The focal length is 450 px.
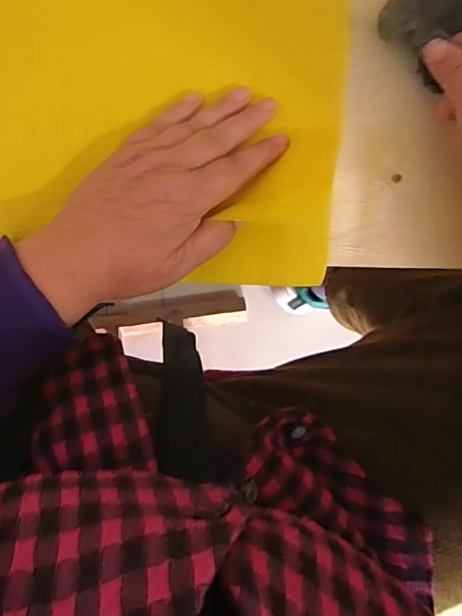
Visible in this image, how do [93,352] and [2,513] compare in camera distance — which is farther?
[93,352]

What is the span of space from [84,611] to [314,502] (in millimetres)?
174

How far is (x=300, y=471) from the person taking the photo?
12.24 inches

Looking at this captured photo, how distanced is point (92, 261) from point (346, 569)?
17.8 centimetres

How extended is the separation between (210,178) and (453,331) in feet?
0.786

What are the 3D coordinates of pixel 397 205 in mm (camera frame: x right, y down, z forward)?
(110, -75, 316)

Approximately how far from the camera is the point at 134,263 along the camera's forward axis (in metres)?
0.241

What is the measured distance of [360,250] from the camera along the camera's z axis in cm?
32.2

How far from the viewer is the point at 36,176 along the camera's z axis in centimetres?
26.5

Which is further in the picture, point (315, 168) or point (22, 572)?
point (315, 168)

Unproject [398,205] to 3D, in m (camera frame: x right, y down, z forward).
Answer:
(0.111, -0.075, 0.316)

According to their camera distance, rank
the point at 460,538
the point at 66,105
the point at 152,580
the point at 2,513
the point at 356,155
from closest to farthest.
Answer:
the point at 152,580 < the point at 2,513 < the point at 66,105 < the point at 356,155 < the point at 460,538

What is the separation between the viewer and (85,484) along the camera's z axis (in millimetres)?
218

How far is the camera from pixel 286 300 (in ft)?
2.333

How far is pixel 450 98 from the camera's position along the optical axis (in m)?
0.264

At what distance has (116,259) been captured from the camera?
0.240 meters

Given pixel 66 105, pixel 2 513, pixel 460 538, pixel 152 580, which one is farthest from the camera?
pixel 460 538

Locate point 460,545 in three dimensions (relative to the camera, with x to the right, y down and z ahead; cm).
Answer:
(13.8, 13.7, 35.4)

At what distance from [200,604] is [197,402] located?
17.7 centimetres

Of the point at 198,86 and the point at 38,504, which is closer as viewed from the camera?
the point at 38,504

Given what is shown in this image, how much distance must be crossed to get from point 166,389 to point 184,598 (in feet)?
0.604

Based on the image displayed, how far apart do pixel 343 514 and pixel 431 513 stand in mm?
70

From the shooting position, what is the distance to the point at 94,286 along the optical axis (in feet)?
0.803
